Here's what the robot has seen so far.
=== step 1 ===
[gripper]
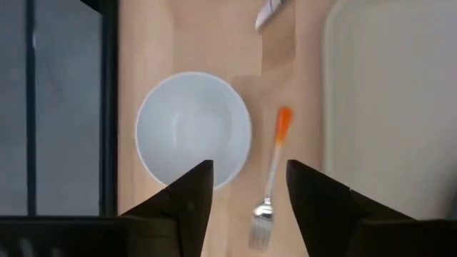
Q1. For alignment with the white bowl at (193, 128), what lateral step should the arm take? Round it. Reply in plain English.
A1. Estimate: 7 cm left.

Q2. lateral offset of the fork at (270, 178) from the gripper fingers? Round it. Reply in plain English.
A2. From here, 5 cm right.

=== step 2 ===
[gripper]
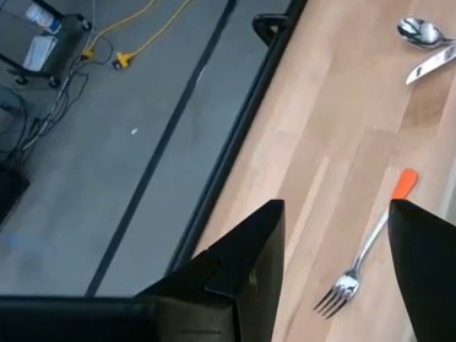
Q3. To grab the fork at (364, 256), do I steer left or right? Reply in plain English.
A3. Right, I think.

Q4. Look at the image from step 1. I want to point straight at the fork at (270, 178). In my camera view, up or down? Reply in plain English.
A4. Down, in its own frame.

